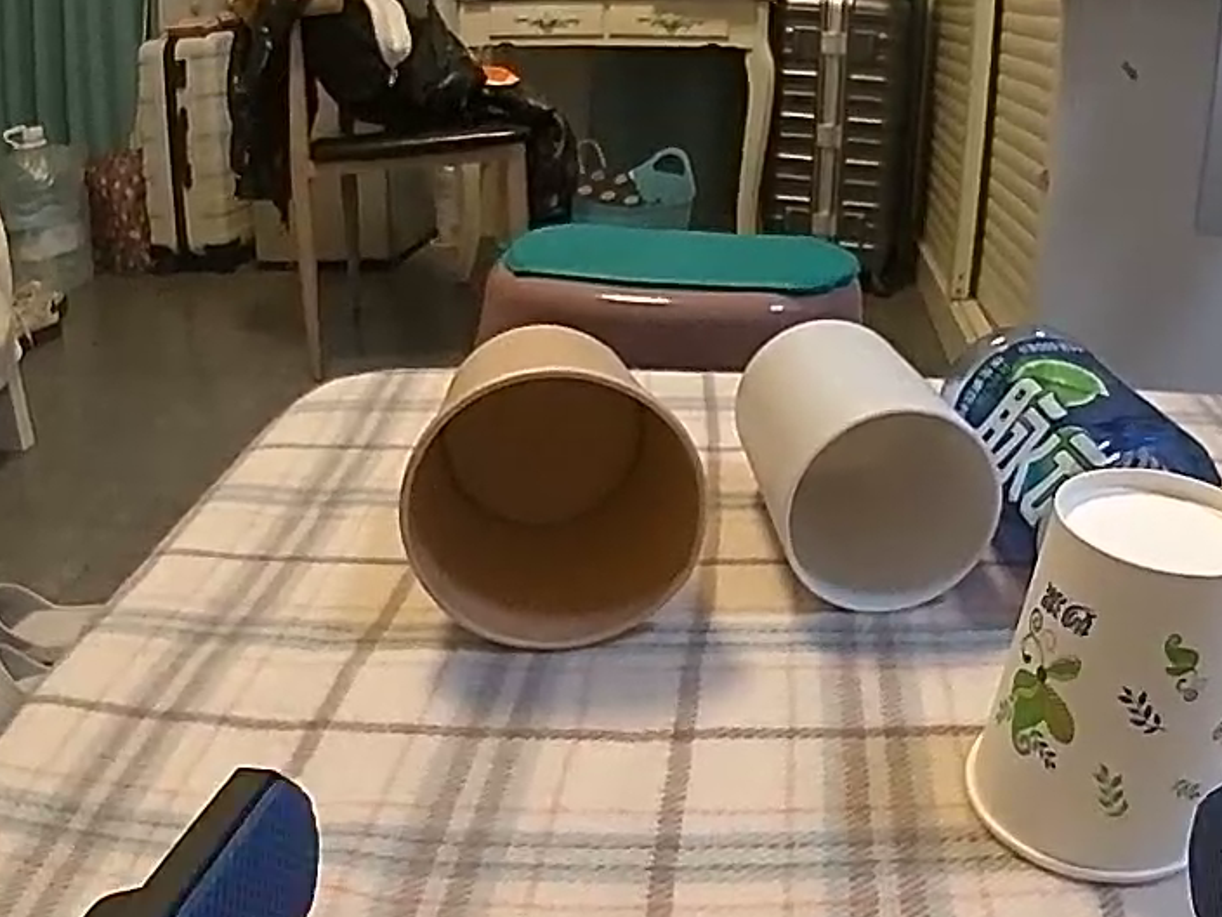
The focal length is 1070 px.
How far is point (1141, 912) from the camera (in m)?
0.223
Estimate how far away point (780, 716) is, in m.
0.292
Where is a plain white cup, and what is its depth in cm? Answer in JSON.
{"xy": [870, 464], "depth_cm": 32.2}
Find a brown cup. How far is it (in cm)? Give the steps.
Pixel: (552, 490)
Edges: (439, 607), (651, 396)
Span in the image = sqrt((651 - 439)**2 + (607 - 396)**2) = 299 px
Physical span ~ 9.2 cm
Distance = focal length * physical span / span in the image = 1070 * 9.2 / 299 = 32.9 cm
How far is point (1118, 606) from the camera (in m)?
0.215
